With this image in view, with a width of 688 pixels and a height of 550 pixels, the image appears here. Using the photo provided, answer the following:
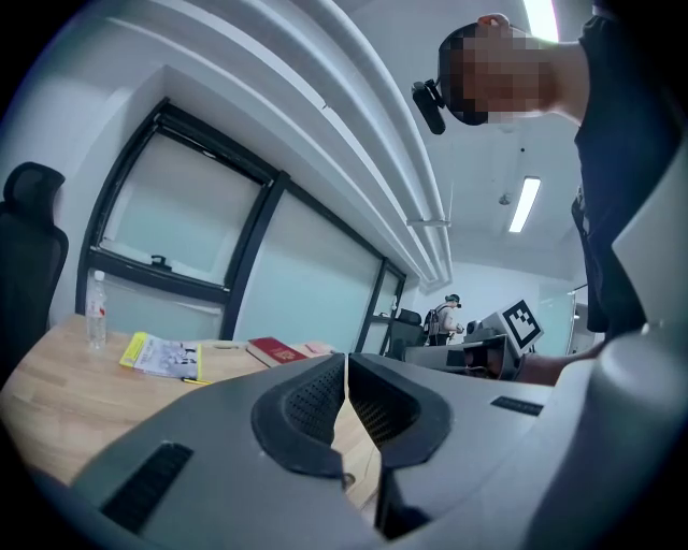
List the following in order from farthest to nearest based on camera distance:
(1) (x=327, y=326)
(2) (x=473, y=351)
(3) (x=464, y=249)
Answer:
(3) (x=464, y=249), (1) (x=327, y=326), (2) (x=473, y=351)

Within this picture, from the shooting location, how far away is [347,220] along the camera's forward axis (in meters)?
1.548

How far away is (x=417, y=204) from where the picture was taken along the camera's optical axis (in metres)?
1.309

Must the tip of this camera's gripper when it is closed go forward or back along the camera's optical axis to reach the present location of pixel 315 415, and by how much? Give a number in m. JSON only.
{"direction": "back", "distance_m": 0.036}

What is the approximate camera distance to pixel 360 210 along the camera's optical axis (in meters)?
1.308

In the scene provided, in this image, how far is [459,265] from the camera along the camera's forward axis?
3.268 m

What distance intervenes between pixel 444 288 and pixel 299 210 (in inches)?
136.53

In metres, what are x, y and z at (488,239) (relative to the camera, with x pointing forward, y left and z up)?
(3.017, -3.361, 0.836)

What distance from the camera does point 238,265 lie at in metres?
0.906

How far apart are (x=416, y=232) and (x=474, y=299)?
2.489 m

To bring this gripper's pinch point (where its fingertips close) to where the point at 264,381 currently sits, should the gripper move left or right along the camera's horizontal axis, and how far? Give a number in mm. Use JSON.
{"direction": "left", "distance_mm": 48}

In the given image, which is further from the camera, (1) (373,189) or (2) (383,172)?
(1) (373,189)

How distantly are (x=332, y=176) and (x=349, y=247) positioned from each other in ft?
2.871

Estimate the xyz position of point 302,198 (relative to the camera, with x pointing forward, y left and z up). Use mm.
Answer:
(1199, 334, 610)

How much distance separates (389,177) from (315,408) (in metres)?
1.336

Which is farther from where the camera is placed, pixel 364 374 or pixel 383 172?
pixel 383 172

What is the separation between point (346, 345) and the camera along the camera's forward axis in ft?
6.694

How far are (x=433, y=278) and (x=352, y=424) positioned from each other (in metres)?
3.624

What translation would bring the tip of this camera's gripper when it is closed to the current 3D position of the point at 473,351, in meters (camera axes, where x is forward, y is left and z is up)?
(0.046, -0.149, -0.041)

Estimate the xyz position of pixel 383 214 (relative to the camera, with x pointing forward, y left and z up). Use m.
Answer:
(1.589, -0.397, 0.624)

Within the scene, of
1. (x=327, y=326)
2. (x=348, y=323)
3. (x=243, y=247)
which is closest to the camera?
(x=243, y=247)

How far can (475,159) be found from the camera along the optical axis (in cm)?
142.8

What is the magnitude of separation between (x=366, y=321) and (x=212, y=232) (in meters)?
2.034

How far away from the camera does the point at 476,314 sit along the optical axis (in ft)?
9.363

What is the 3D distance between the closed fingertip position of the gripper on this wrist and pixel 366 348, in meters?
2.598

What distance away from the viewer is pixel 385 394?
7.1 cm

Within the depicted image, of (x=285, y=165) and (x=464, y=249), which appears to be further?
(x=464, y=249)
